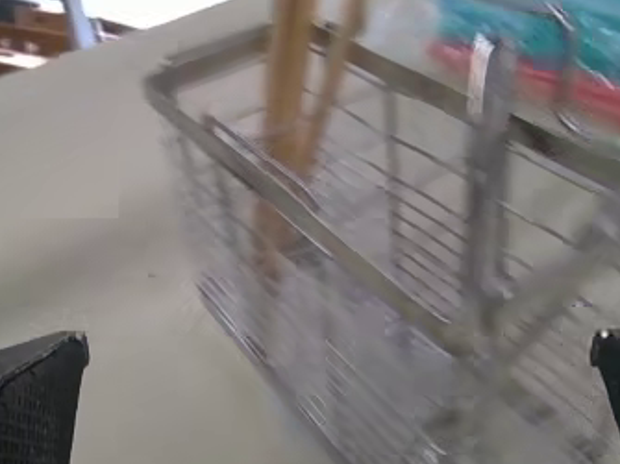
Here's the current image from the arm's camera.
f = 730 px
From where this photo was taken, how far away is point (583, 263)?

Approximately 7.9 inches

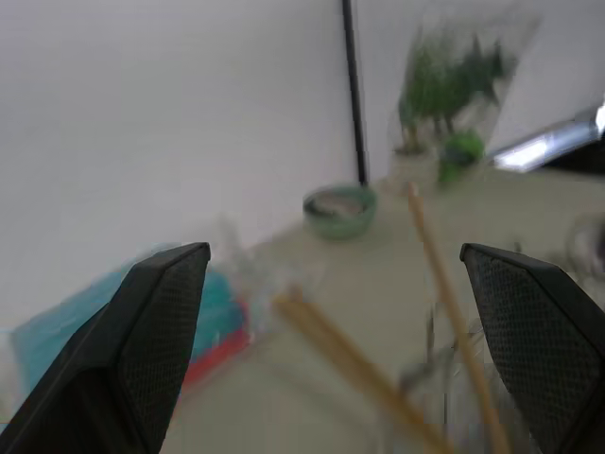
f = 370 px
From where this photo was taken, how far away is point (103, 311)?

Approximately 2.6 inches

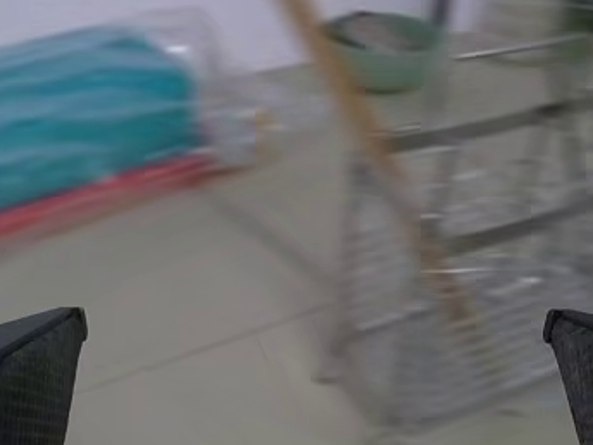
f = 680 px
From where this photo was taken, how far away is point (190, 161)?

Approximately 22.5 inches

